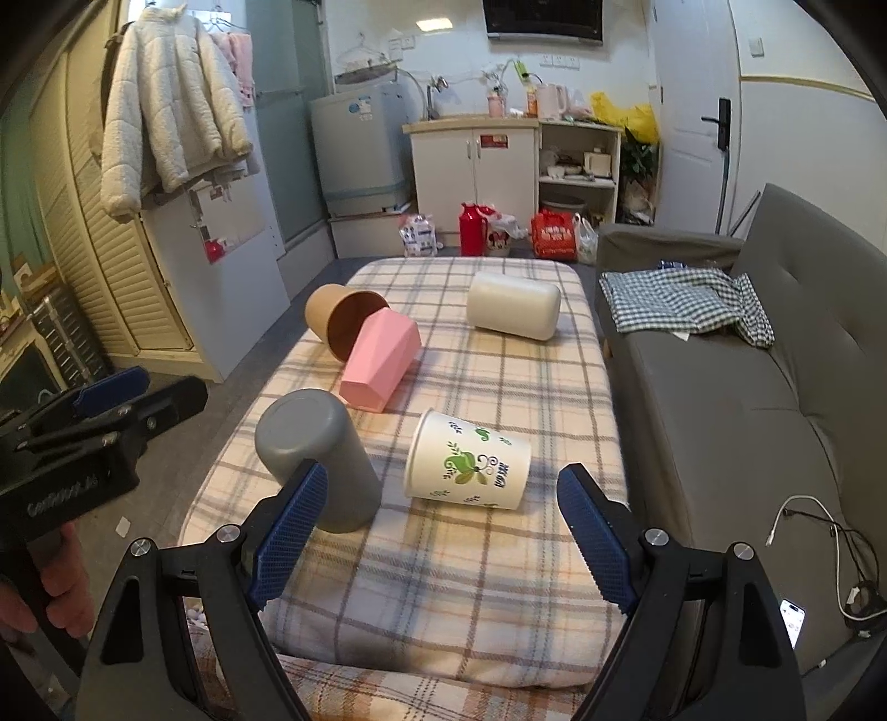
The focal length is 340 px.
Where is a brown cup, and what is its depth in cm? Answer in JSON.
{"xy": [344, 321], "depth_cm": 38.0}
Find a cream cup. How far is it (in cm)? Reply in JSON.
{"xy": [512, 305], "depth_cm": 37.6}
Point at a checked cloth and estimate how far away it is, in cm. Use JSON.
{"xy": [688, 302], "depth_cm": 74.1}
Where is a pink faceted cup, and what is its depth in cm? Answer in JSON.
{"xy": [380, 361], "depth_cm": 32.1}
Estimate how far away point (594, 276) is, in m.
1.605
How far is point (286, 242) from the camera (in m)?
1.601
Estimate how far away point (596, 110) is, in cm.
144.0
